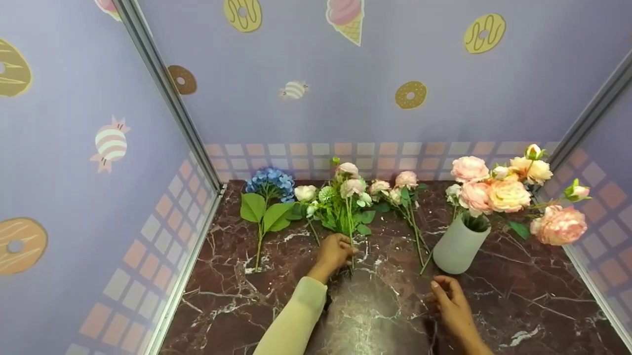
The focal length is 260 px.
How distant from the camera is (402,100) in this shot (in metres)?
0.763

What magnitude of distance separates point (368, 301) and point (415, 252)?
8.34 inches

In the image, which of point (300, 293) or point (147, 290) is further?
point (147, 290)

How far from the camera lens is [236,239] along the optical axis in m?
0.855

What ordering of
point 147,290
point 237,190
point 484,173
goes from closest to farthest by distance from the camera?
point 484,173, point 147,290, point 237,190

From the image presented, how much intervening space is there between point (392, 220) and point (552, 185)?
0.567m

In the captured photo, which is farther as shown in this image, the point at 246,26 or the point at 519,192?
the point at 246,26

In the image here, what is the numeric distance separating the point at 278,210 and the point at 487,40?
0.742 metres

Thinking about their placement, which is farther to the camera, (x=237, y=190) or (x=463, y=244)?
(x=237, y=190)

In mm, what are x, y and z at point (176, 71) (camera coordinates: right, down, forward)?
(-405, -315, 735)

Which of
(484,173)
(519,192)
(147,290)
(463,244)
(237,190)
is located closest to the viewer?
(519,192)

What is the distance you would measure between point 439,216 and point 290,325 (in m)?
0.599

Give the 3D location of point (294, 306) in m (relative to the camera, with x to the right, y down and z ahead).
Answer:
(-0.051, 0.268, 0.559)

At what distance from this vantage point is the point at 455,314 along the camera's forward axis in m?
0.526

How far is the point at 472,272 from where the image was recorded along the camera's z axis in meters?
0.735

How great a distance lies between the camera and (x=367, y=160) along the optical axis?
36.80 inches

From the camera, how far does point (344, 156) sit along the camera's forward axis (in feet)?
3.005

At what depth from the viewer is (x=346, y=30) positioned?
0.637m

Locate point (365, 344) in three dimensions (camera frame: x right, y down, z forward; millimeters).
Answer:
(113, 393, 627)

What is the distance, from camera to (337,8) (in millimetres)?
604

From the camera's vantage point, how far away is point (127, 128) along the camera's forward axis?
0.636 m

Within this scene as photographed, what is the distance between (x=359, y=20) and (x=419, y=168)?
53.7cm

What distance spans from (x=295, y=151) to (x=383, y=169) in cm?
32.9
